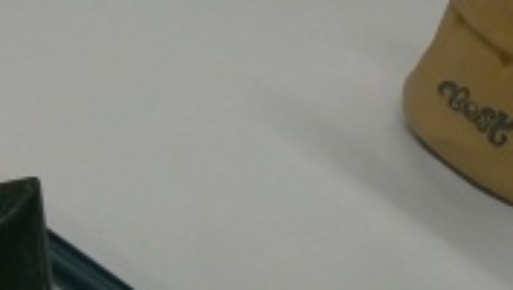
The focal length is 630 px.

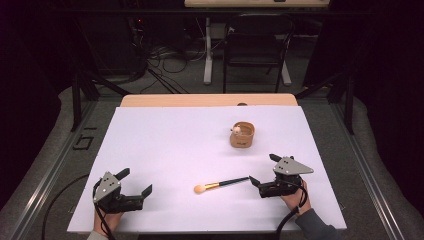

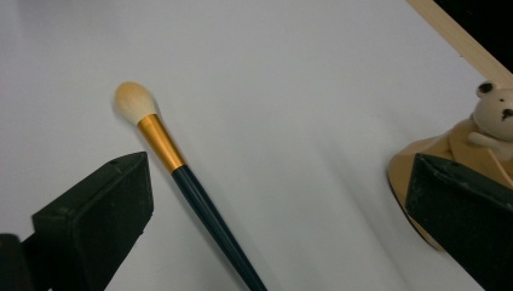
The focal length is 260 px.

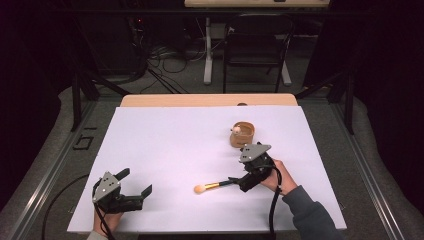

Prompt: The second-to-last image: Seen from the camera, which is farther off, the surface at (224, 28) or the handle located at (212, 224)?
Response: The surface at (224, 28).

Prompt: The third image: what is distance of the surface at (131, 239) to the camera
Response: I'd estimate 74 mm.

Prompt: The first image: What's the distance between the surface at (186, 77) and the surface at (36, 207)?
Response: I'd say 200 mm.

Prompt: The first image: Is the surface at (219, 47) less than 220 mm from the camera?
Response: no

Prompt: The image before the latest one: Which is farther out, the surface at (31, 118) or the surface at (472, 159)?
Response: Farther: the surface at (31, 118)

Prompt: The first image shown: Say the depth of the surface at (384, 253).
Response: Depth: 212 mm.

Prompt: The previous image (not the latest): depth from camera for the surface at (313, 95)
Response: I'd say 241 mm.

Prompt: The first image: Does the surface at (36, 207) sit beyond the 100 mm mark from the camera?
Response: no

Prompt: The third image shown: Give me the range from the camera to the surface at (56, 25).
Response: Around 224 mm.

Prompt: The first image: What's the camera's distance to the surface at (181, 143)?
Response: It's about 248 mm away.

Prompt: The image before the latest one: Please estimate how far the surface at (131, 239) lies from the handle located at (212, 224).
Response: It comes to 88 mm.

